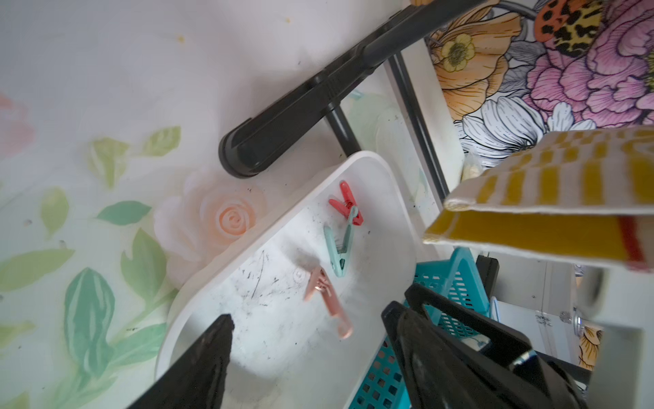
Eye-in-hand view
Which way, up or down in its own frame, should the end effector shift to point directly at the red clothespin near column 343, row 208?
Down
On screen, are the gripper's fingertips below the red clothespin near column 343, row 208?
Yes
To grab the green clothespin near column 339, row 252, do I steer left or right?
Right
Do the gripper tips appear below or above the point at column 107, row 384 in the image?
Above
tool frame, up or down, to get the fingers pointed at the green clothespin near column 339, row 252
Down
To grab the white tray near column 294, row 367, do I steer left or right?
Left
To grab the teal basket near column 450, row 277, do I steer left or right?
Right
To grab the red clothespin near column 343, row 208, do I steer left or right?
Right
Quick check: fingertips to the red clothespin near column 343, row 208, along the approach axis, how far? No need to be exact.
18 cm
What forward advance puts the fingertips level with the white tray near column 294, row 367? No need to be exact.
7 cm
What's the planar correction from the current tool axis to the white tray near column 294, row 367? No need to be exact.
Left: 3 cm and down: 16 cm
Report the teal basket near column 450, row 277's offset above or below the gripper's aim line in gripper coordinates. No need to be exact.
Down: 9 cm
